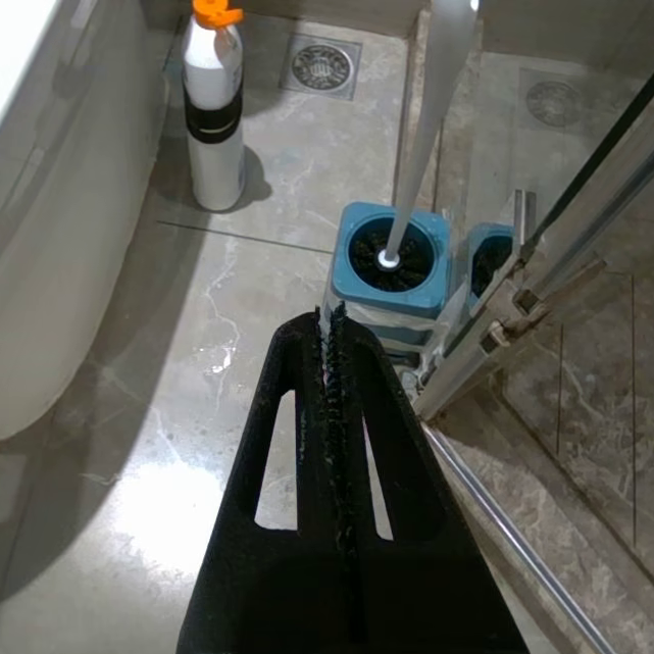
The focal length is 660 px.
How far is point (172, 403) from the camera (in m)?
0.69
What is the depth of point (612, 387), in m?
0.69
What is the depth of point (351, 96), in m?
0.86
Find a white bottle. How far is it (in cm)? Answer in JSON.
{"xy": [215, 74], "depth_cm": 58.6}
